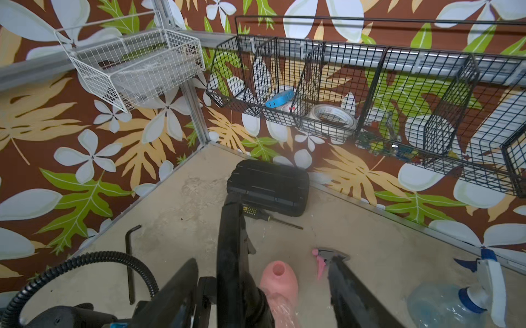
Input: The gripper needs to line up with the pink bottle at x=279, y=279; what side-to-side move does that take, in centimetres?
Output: 2.8 cm right
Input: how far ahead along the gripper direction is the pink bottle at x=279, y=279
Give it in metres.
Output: 0.143 m
